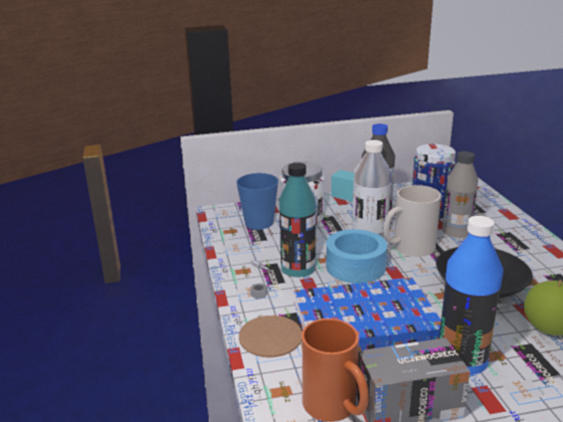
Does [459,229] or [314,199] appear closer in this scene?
[314,199]

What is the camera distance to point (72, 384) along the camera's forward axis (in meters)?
2.155

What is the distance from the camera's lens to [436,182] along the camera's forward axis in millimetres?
1188

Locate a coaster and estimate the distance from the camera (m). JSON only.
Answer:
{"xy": [270, 336], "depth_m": 0.897}

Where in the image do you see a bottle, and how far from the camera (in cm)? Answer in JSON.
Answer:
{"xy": [297, 224], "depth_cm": 100.1}

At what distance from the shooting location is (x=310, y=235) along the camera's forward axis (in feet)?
3.345

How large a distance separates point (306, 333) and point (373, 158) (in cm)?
44.8

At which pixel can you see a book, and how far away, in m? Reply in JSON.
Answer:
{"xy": [373, 311], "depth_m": 0.916}

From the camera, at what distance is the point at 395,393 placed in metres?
0.713

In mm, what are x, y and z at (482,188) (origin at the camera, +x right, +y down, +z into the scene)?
(448, -50, 1358)

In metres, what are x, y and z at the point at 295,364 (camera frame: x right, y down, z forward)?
(0.020, 0.215, 0.847)

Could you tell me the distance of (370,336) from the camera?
863 millimetres

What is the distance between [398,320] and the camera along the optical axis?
89.3 centimetres

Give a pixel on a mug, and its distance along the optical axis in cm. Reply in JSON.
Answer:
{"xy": [415, 220], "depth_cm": 107.1}

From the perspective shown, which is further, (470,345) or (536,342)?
(536,342)

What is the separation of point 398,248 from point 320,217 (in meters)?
0.179

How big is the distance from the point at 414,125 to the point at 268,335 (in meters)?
0.805

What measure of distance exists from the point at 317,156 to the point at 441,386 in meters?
0.839

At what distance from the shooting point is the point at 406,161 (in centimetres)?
154.4

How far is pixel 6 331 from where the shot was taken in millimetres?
2436

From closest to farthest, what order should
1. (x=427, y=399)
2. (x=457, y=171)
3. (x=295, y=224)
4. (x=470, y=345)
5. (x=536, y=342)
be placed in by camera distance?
(x=427, y=399) < (x=470, y=345) < (x=536, y=342) < (x=295, y=224) < (x=457, y=171)
